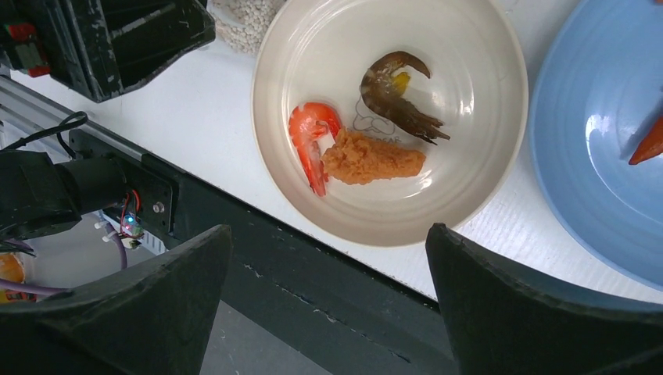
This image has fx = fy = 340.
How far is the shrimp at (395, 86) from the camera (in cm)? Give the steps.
Actual span ~ 5.9 cm
Opposite edges: (386, 55), (411, 135)
Span in pixels = sqrt((411 - 386)**2 + (135 - 55)**2) = 84 px
Distance from the camera = focal length * actual span / span in pixels = 340 * 5.9 / 84 = 23.9 cm
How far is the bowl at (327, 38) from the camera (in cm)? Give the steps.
Actual span ~ 19.6 cm
Opposite edges: (253, 123), (525, 123)
Span in pixels = 525 - 253 = 272 px
Distance from the camera = focal length * actual span / span in pixels = 340 * 19.6 / 272 = 24.5 cm
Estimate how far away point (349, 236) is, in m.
0.27
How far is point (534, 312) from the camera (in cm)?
7.2
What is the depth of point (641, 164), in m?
0.19
